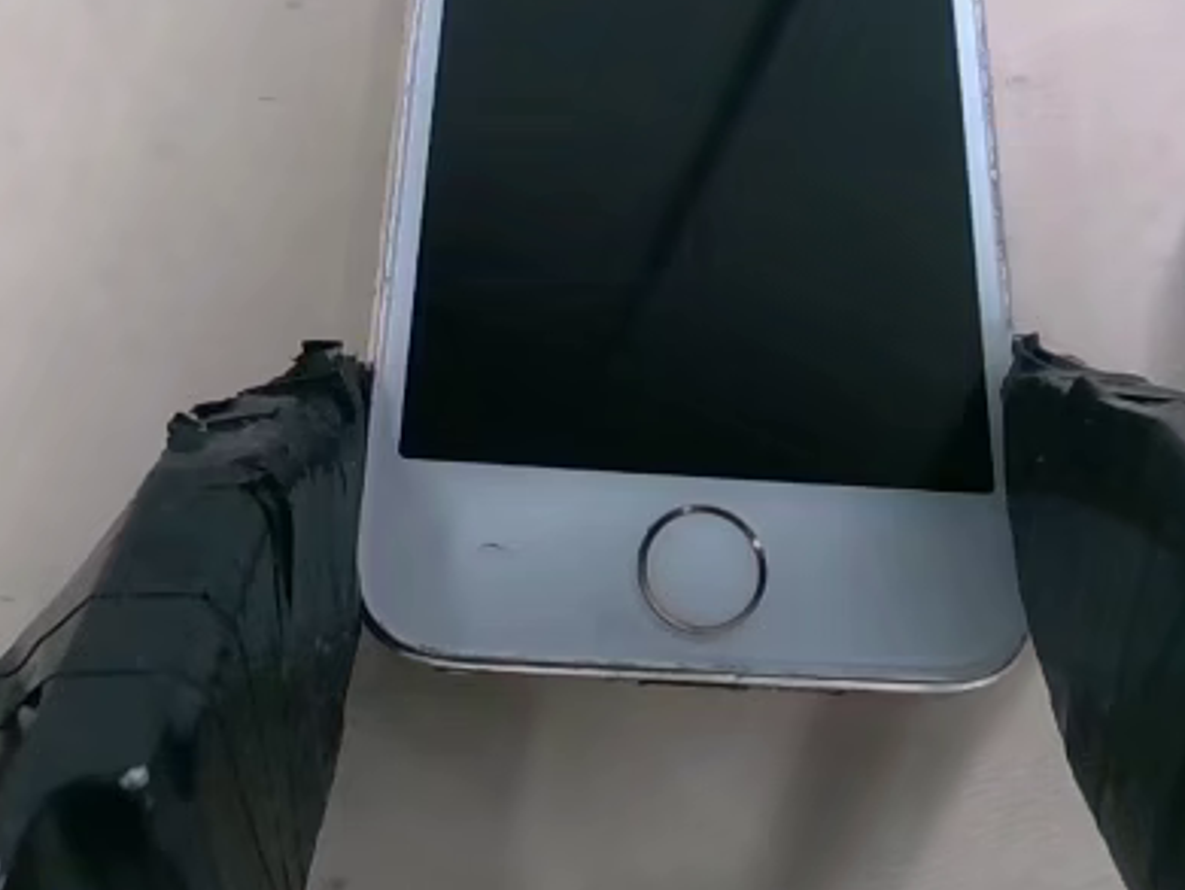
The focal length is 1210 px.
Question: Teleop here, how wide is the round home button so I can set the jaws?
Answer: Approximately 1.0 cm

